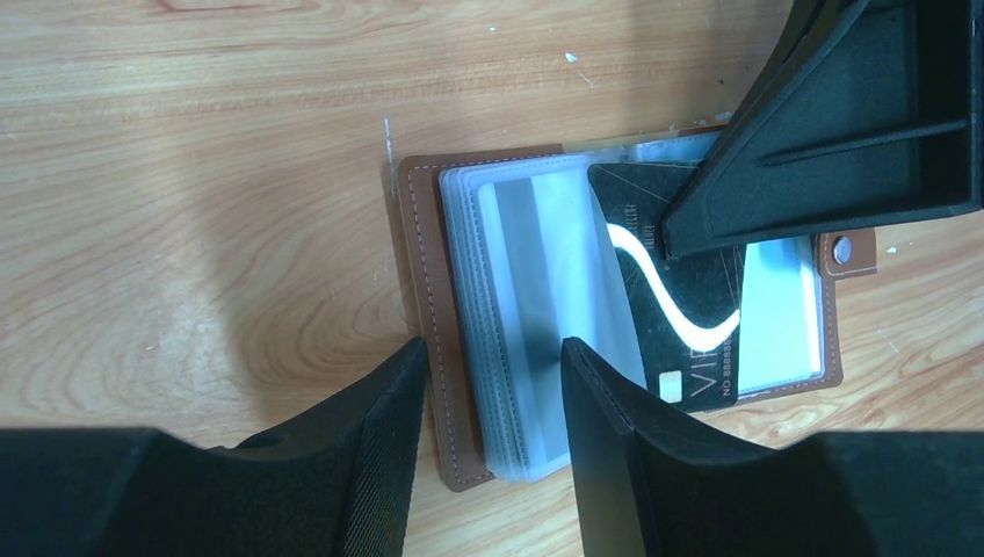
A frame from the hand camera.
> Sideways bump of the dark rectangular plastic VIP card at (x=685, y=290) with the gripper: trailing edge is right or left, camera view? Return JSON.
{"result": "left"}
> Would a gripper nudging the dark rectangular plastic VIP card at (x=685, y=290) straight to the image's vertical midline push it right or left? Return JSON.
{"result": "left"}
